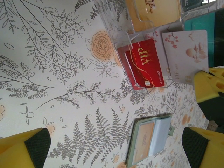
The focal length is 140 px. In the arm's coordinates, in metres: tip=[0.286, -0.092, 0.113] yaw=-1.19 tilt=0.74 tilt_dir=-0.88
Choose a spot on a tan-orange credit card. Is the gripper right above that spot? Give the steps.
Tan-orange credit card: at (142, 139)
Where the gripper would land: (61, 98)
Error right in the picture ≈ 0.157 m
Error up in the picture ≈ -0.132 m
Picture right, in the arm's axes = (cos(yaw), sin(yaw)) = (cos(-1.19), sin(-1.19)) = (0.372, -0.928)
Picture up, in the arm's axes = (-sin(yaw), cos(yaw)) = (0.928, 0.372)
Move = error right × picture right + error up × picture up = 0.157 × (0.372, -0.928) + (-0.132) × (0.928, 0.372) = (-0.064, -0.195) m
Goal = tip + move = (0.286, -0.092) + (-0.064, -0.195) = (0.222, -0.287) m
Distance to move = √((-0.064)² + (-0.195)²) = 0.205 m
Lined up (within 0.02 m)? 0.205 ≥ 0.02, so no
